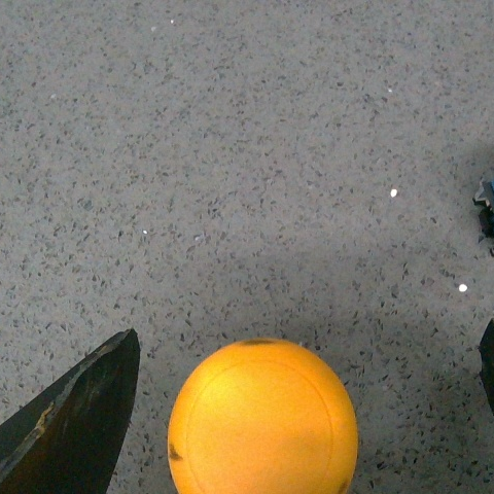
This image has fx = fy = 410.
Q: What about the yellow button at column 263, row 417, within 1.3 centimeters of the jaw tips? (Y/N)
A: N
